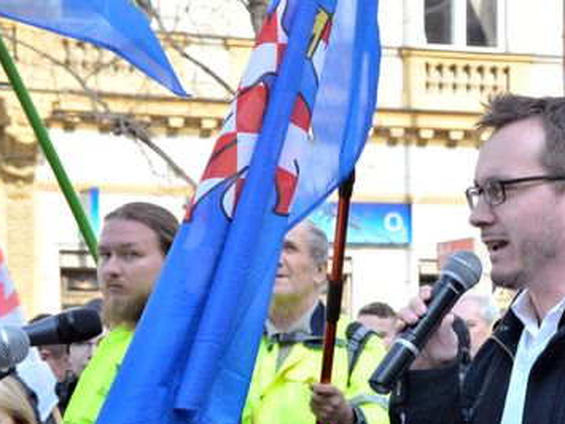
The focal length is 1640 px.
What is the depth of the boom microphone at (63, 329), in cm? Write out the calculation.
Edges: (27, 336), (101, 320)
Physical size parallel to the image plane ~ 19.6 cm
Apparent size = sqrt((101 - 27)**2 + (336 - 320)**2) = 76 px
Depth = focal length * physical size / apparent size = 1640 * 19.6 / 76 = 422.9 cm
